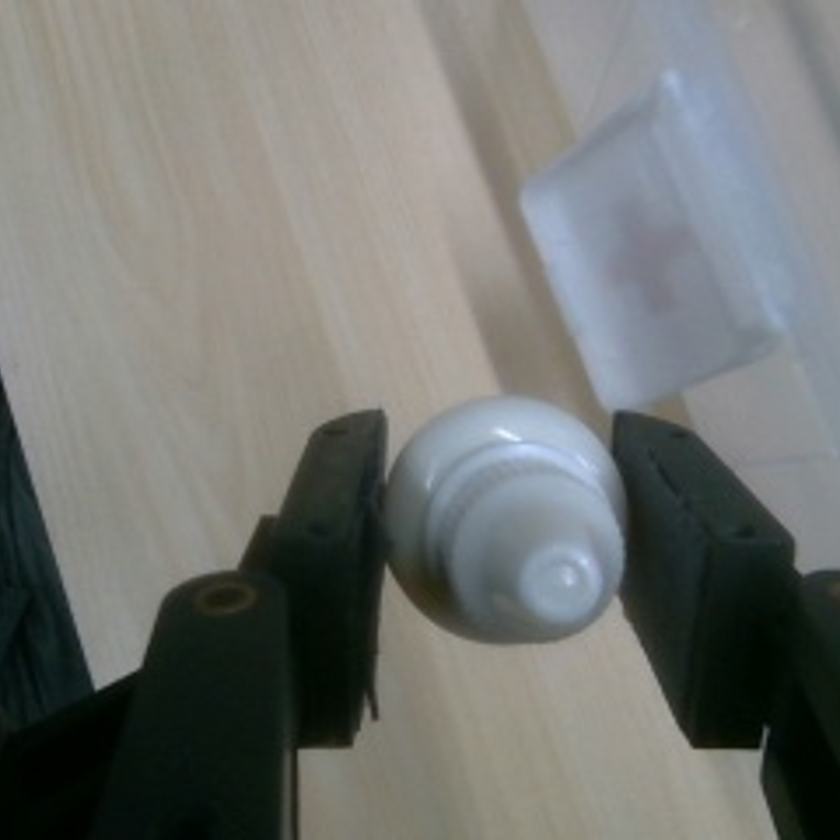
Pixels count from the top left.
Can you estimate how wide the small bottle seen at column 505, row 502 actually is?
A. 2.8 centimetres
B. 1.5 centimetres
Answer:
A
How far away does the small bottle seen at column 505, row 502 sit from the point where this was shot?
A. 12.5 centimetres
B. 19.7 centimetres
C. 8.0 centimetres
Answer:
C
